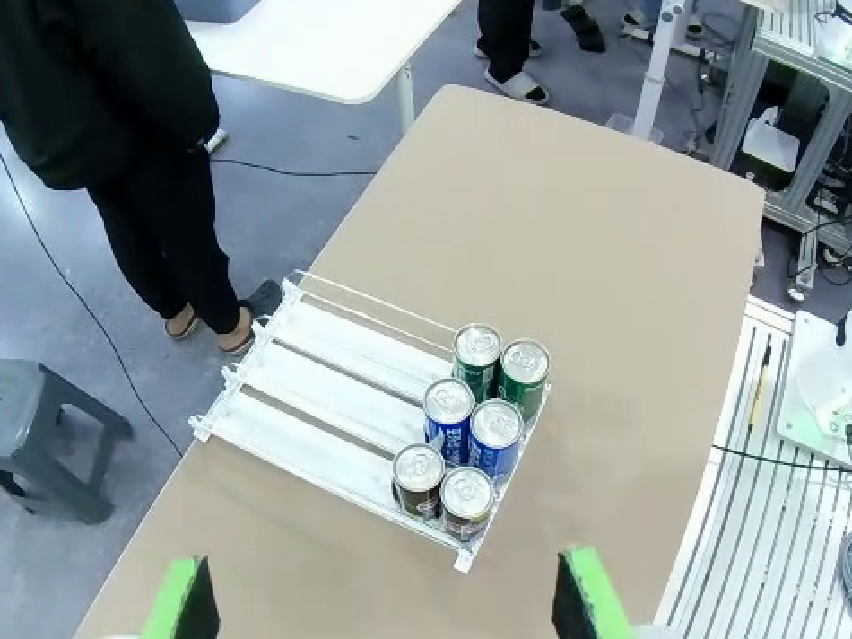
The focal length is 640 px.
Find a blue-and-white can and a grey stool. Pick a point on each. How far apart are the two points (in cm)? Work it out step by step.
Blue-and-white can: at (497, 420), depth ≈ 62.3 cm
Grey stool: at (11, 411), depth ≈ 138.3 cm
Difference in the image plane ≈ 102.3 cm
Depth difference = 138.3 − 62.3 = 76.0 cm
Distance = √(difference in the image plane² + depth difference²) = √(102.3² + 76.0²) = 127.4 cm
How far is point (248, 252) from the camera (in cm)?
211.3
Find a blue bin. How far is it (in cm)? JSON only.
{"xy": [223, 8], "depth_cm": 124.8}
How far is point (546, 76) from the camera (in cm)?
244.9
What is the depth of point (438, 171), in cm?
98.0
